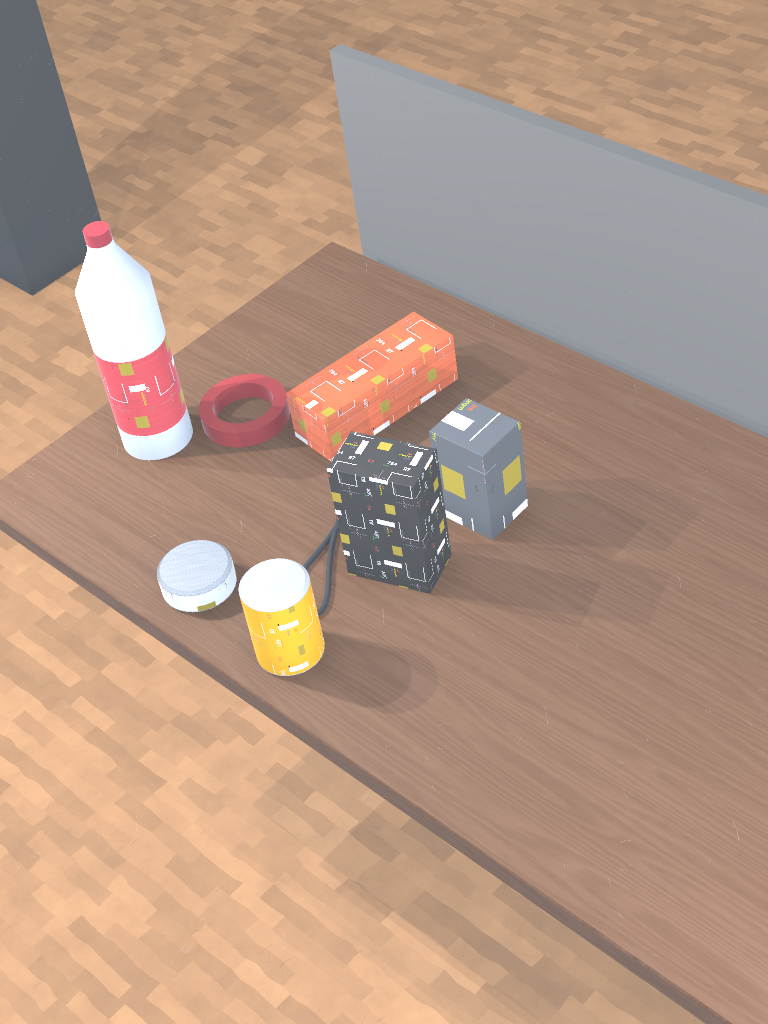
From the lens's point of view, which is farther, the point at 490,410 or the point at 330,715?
the point at 490,410

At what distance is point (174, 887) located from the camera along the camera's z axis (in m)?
2.28

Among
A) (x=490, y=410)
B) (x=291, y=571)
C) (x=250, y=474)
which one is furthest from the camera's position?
(x=250, y=474)

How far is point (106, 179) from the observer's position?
11.959ft

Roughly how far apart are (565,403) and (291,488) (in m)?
0.35

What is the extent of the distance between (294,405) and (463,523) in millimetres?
262

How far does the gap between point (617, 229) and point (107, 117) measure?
2203 millimetres

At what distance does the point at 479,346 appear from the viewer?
2.06 metres

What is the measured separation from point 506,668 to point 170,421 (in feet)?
1.79

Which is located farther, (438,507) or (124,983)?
(124,983)

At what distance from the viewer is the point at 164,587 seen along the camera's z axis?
5.843 feet

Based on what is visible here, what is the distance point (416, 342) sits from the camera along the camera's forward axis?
1969 millimetres

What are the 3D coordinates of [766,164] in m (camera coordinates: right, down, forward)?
(0.794, -0.722, 3.362)

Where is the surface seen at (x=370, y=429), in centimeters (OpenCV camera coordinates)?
(-1.6, -10.0, 195.4)

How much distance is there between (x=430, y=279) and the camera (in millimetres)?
2268

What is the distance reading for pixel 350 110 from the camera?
216.7cm

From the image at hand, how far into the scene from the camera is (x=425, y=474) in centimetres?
167.8
